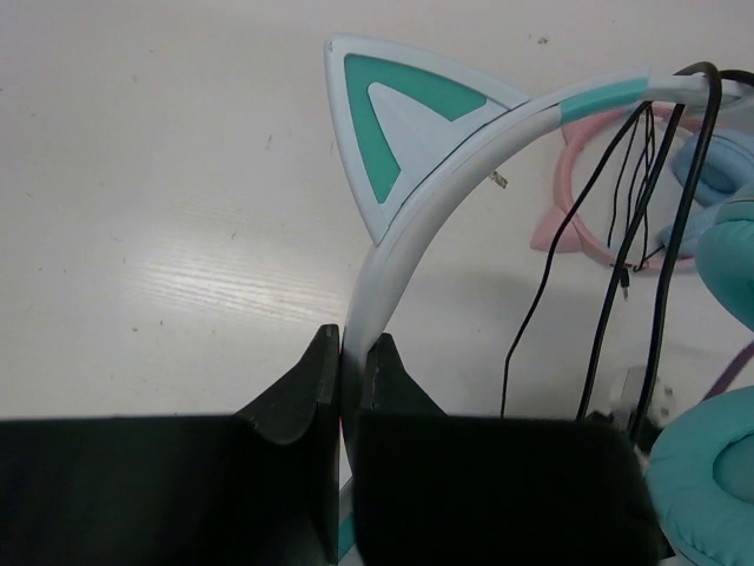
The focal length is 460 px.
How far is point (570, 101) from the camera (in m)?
0.11
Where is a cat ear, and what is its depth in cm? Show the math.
Position in the image: (407, 105)
Edges: (328, 41), (442, 160)
Span in pixels = sqrt((442 - 328)**2 + (160 - 41)**2) = 165 px
True span ~ 4.1 cm
Depth = focal length * true span / span in pixels = 460 * 4.1 / 165 = 11.4 cm
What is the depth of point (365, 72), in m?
0.11
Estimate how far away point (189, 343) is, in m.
0.45
